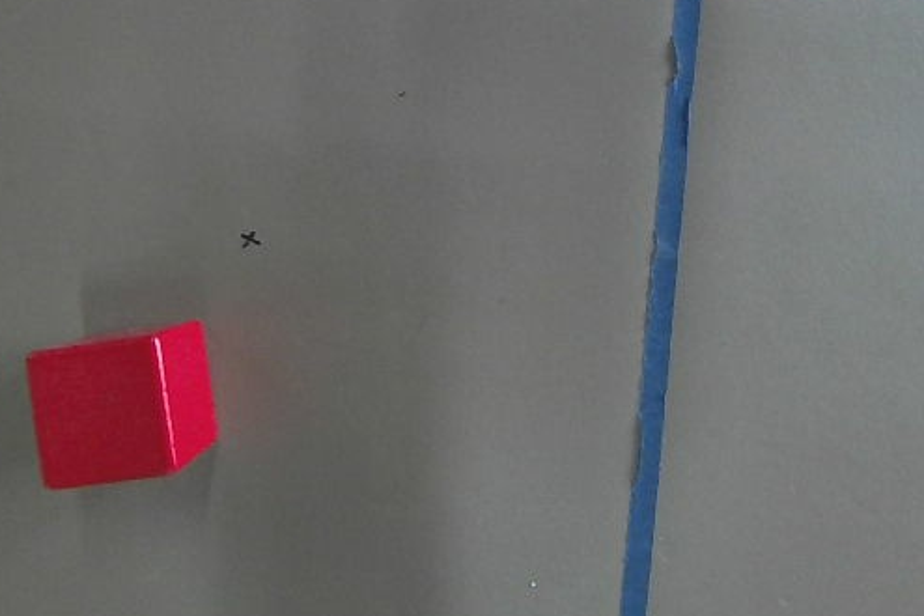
Q1. width of the lone block in millimeters? Just the number.
A1. 66

